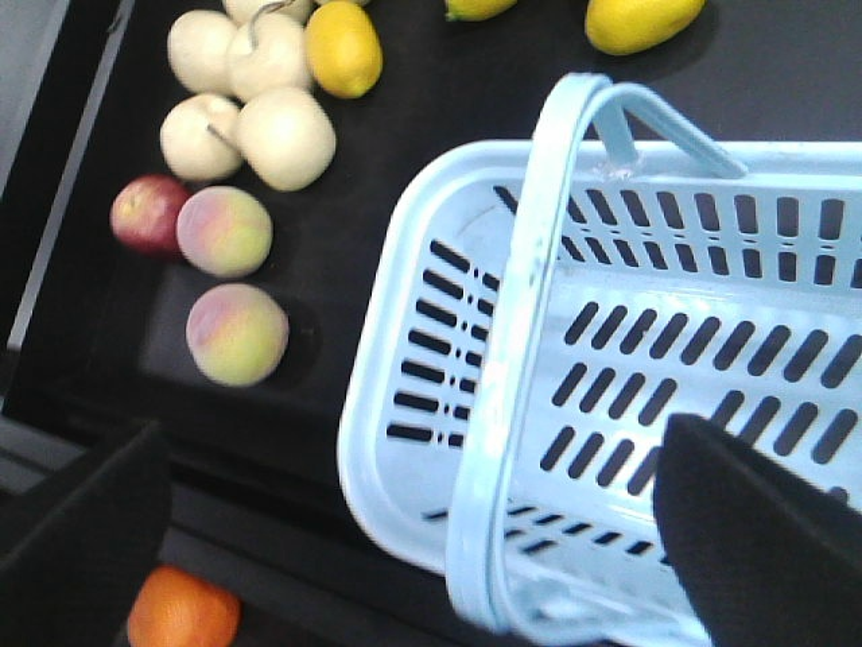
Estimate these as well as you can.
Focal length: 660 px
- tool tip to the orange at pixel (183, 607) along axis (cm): 25
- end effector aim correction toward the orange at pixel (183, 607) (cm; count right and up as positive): (-16, -30)
